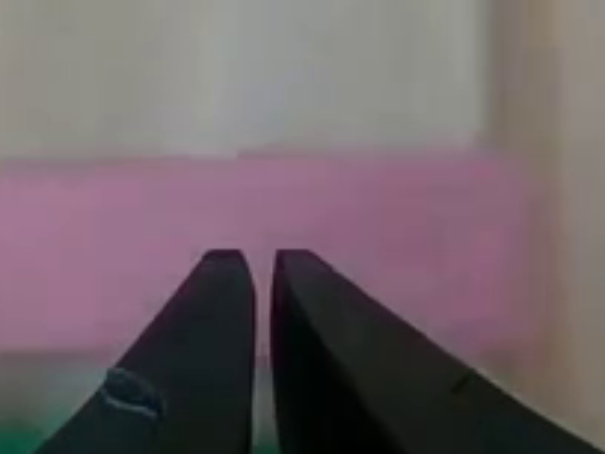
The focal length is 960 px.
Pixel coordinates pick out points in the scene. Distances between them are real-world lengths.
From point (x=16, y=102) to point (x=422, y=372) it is 92 millimetres.
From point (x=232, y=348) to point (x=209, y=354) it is 2 millimetres.
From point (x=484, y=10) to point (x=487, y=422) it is 92 millimetres.
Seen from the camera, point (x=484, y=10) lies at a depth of 149 millimetres.
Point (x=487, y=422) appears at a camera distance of 71 millimetres.
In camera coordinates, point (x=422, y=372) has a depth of 79 millimetres.
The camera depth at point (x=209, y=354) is 79 millimetres.
